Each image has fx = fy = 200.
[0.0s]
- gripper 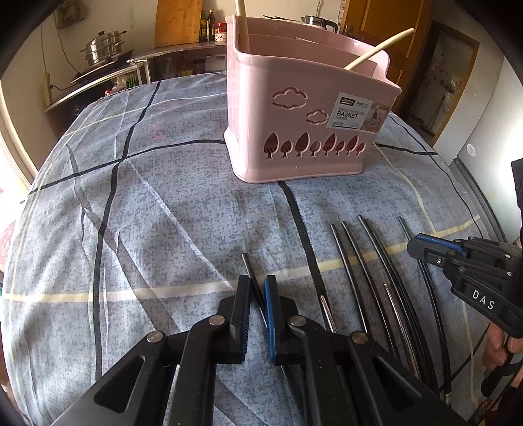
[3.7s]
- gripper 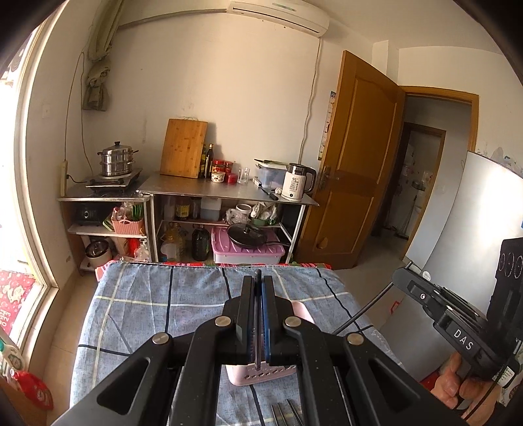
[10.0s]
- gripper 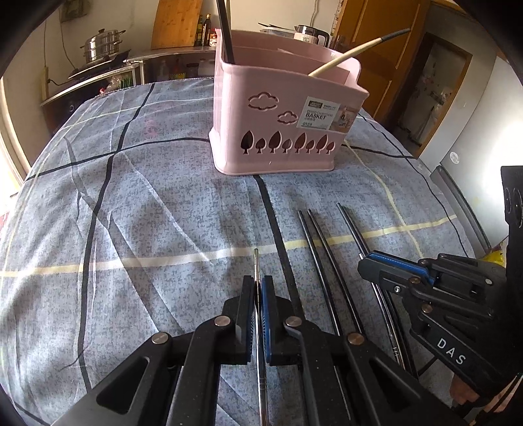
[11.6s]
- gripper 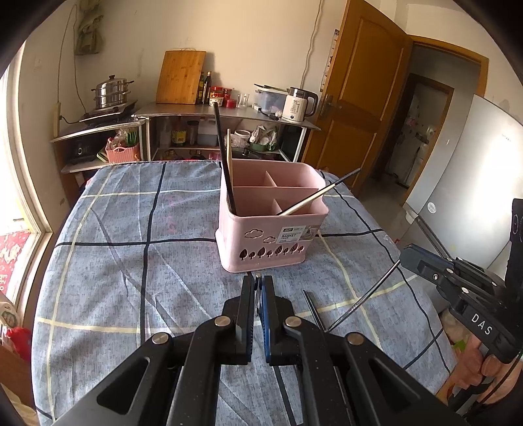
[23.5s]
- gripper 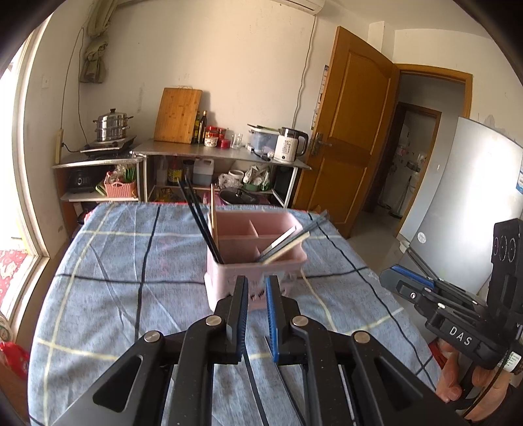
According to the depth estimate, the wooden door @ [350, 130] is 136 centimeters from the camera.
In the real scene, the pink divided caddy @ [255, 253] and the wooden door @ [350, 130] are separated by 153 centimeters, point to point.
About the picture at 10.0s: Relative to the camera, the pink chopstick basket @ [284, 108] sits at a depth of 15 centimeters.
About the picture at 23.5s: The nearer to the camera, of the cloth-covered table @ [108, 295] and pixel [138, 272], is the cloth-covered table @ [108, 295].
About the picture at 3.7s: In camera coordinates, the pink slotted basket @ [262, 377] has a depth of 32 centimeters.
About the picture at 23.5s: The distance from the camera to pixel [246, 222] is 34 centimeters.
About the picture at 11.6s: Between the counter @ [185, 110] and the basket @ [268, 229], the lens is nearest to the basket.
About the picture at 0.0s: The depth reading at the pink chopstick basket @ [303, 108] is 12 centimeters.
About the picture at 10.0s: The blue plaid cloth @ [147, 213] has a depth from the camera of 15 centimeters.
